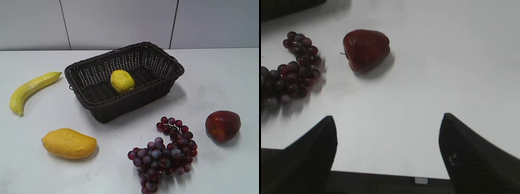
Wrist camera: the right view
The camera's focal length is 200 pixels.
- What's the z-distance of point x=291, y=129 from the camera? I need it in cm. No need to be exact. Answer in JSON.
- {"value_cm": 32}
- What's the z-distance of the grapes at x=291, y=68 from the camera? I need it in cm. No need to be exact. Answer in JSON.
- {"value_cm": 31}
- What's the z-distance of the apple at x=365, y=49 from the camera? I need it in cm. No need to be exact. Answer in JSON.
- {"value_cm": 31}
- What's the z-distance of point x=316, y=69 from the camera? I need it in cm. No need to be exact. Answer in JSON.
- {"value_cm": 34}
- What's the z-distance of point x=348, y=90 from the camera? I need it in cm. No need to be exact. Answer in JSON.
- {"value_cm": 35}
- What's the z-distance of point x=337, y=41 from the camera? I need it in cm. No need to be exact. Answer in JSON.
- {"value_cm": 40}
